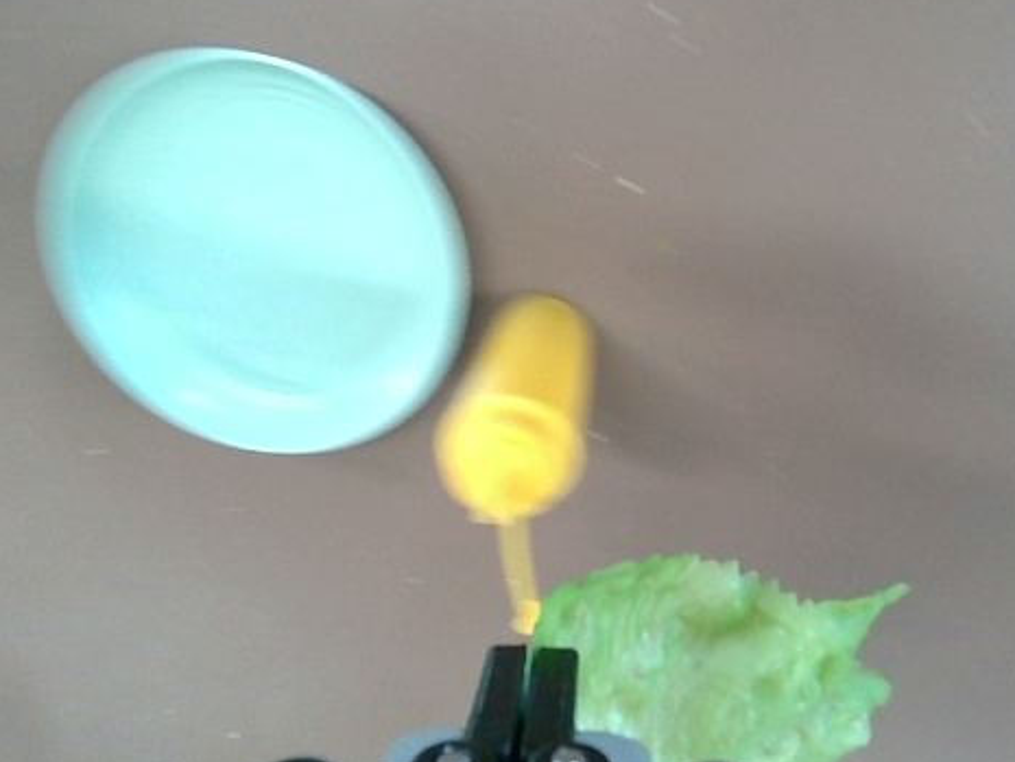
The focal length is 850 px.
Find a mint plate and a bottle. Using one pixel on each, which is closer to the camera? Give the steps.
Mint plate: at (249, 249), depth ≈ 42.2 cm
Bottle: at (522, 413), depth ≈ 30.4 cm
Compare the depths: 30.4 < 42.2
Answer: bottle
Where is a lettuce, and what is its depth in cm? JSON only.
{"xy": [730, 662], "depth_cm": 16.9}
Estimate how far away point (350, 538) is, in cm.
49.8
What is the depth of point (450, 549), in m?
0.497
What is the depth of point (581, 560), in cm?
49.4
